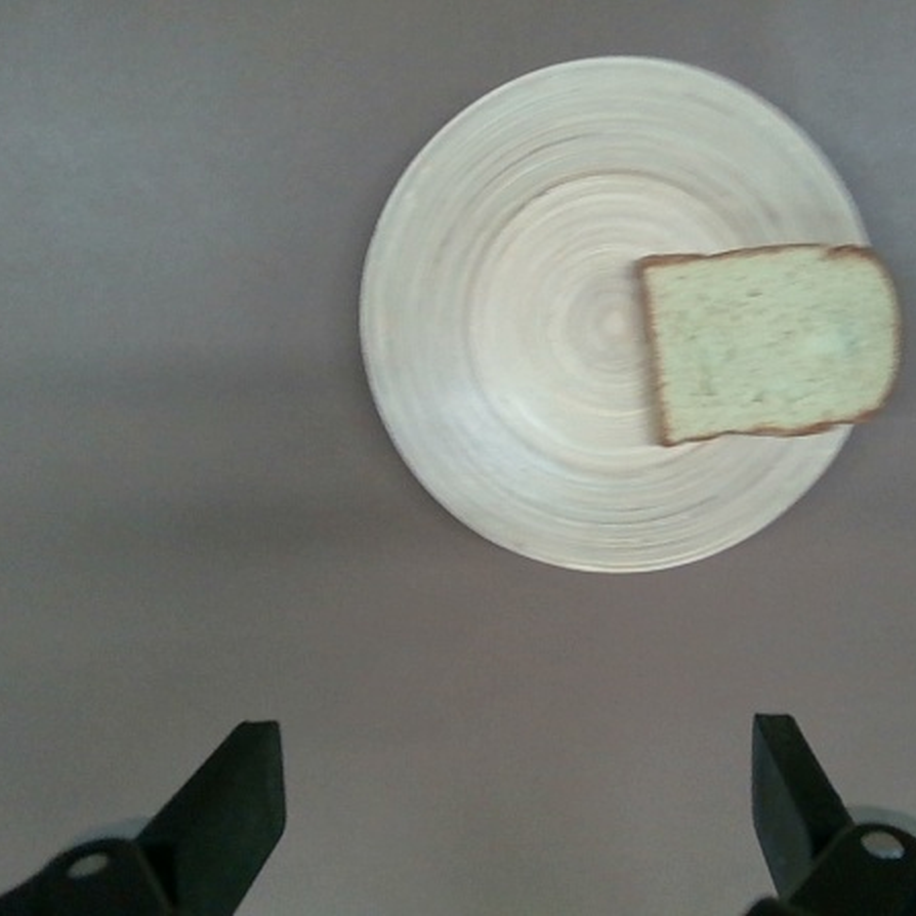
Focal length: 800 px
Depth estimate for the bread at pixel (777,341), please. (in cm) Looks like 46.3 cm.
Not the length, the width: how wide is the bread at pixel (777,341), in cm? My estimate is 14.0 cm.
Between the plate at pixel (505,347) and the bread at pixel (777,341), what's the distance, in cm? I get 16.6 cm.
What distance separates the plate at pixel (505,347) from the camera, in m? About 0.499 m from the camera.
